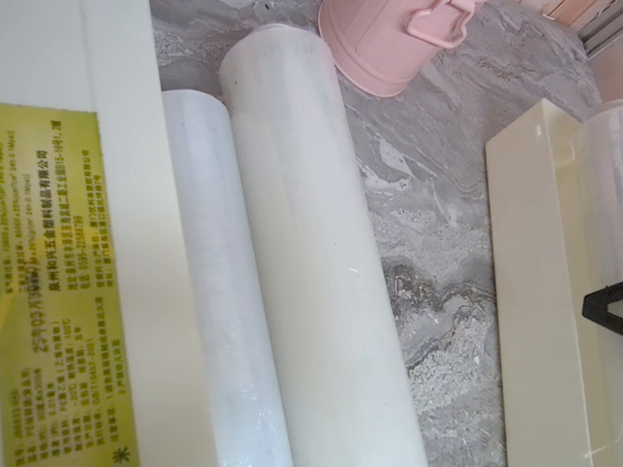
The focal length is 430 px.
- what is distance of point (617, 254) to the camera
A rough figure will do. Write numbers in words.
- Eleven inches
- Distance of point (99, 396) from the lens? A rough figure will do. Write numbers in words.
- Five inches
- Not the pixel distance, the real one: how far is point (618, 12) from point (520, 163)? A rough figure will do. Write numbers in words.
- Seventeen inches
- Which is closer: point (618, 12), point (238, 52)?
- Point (238, 52)
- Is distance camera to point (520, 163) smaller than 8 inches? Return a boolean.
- False
